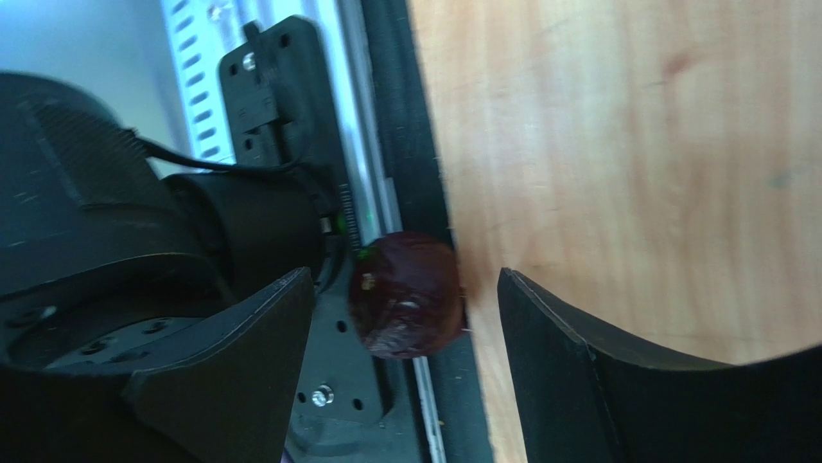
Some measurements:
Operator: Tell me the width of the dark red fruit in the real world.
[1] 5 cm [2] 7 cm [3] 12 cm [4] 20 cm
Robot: 1
